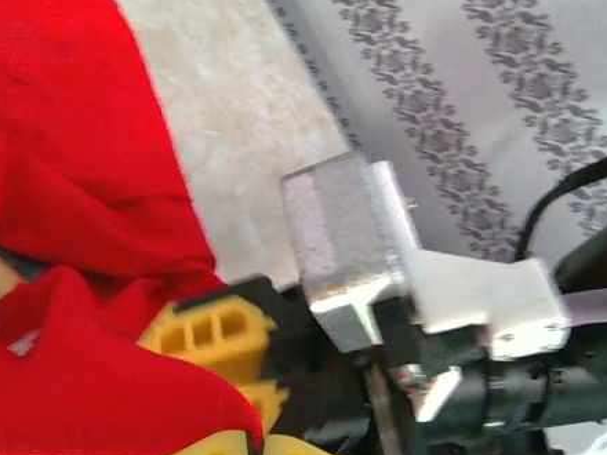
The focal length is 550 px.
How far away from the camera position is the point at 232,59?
58.6 cm

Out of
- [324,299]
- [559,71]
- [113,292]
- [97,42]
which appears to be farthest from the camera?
[559,71]

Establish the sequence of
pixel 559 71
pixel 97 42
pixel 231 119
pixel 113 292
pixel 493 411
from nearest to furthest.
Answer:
pixel 493 411 → pixel 113 292 → pixel 97 42 → pixel 231 119 → pixel 559 71

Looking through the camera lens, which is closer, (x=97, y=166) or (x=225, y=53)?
(x=97, y=166)

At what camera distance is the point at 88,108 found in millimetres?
388

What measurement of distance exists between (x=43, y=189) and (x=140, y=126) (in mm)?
122

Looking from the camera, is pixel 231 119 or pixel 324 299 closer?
pixel 324 299

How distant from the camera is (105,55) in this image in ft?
1.38

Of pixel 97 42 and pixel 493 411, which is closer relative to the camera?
pixel 493 411

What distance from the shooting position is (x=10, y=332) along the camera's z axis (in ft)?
0.82

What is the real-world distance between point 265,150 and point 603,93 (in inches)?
15.05

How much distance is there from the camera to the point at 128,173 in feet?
1.27

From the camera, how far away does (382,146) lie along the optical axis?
78.0 centimetres

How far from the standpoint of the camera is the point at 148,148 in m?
0.41

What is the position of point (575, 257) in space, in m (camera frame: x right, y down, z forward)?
(0.088, 0.010, 0.184)

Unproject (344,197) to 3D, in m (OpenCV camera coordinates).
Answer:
(0.010, -0.007, 0.140)

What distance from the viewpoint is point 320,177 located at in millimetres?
144

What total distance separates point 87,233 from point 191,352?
6.78 inches

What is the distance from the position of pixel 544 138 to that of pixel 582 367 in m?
0.56

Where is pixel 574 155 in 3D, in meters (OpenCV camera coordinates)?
(0.316, -0.083, 0.672)

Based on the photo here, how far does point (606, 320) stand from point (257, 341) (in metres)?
0.11

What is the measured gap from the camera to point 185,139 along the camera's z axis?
18.90 inches

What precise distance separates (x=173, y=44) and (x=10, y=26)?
0.18m
